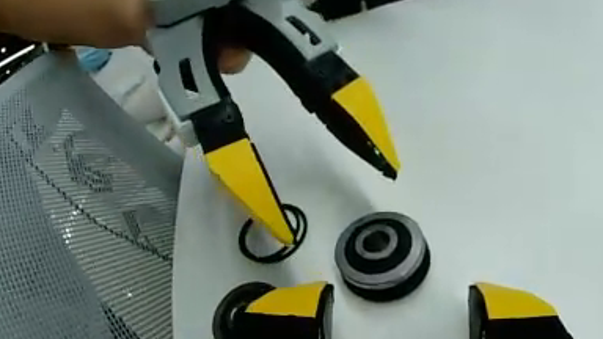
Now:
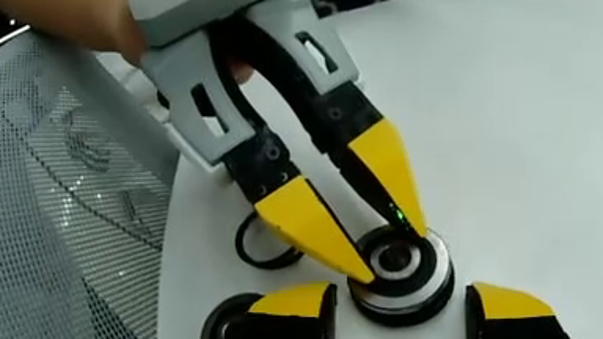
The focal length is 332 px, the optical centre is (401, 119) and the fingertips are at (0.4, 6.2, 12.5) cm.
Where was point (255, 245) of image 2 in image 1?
[256, 243]
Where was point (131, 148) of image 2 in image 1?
[134, 165]
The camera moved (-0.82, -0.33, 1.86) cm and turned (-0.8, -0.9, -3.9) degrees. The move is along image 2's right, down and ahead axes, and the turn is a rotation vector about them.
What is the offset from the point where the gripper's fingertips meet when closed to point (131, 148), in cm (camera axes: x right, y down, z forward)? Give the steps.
Match in image 1: (134, 165)
Lens distortion: too large to triangulate
Depth ~ 22.5 cm
Right of the camera ~ -24.3 cm
Down from the camera ~ 2.5 cm
From the fingertips = (right, down, depth) - fingertips = (-24.3, 2.5, 22.5) - (0.4, 6.2, 12.5) = (-24.7, -3.7, 10.0) cm
If I closed now, would that point be between the fingertips? no
